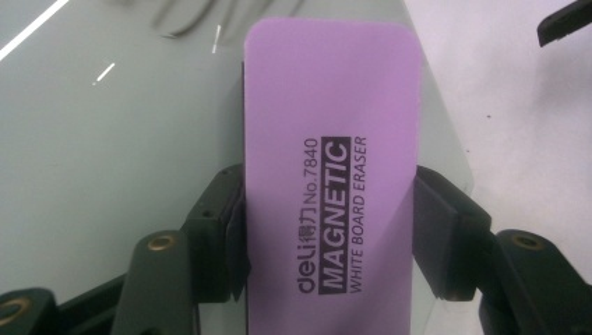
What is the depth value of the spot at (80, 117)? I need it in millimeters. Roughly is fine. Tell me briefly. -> Relative to the camera, the spot at (80, 117) sits at a depth of 96 mm.
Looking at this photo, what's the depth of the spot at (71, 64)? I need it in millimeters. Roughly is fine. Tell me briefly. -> The distance between the lens and the spot at (71, 64) is 94 mm.
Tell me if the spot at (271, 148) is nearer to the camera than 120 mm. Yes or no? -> yes
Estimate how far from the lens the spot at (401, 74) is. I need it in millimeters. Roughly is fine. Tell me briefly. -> The distance from the camera to the spot at (401, 74) is 81 mm.
